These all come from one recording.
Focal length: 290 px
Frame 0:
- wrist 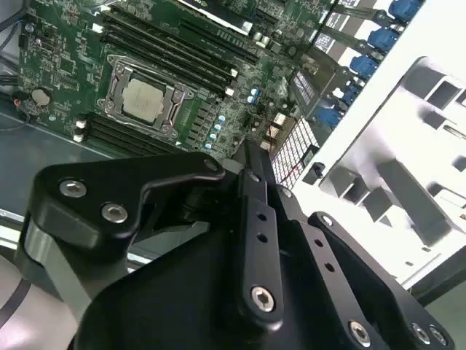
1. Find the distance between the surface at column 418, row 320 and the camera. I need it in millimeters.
about 85 millimetres
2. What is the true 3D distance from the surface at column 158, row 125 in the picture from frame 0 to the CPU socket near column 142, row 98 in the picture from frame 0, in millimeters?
about 36 millimetres
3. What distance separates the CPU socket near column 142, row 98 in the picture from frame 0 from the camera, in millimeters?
about 334 millimetres
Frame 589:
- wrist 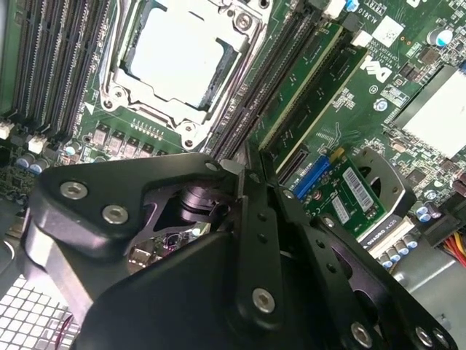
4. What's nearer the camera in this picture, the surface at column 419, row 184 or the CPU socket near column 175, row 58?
the CPU socket near column 175, row 58
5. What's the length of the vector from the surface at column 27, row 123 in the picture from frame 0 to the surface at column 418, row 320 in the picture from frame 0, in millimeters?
about 425 millimetres
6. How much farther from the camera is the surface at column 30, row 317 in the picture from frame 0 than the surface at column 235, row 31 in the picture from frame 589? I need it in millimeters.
231 millimetres
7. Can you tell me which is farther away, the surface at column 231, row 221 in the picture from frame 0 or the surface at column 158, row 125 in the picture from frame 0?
the surface at column 158, row 125 in the picture from frame 0
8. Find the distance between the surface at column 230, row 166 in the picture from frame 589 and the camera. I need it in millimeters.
about 138 millimetres
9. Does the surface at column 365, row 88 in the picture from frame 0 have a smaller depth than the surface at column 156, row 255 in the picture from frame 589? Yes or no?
yes
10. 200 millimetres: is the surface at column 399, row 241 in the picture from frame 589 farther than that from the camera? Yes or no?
yes
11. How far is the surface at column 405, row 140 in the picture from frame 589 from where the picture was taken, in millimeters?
about 191 millimetres
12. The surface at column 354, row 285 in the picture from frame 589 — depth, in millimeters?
about 106 millimetres
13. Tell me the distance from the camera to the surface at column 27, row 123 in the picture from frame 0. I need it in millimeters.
about 356 millimetres
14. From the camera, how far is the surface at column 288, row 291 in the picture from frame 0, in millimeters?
about 80 millimetres
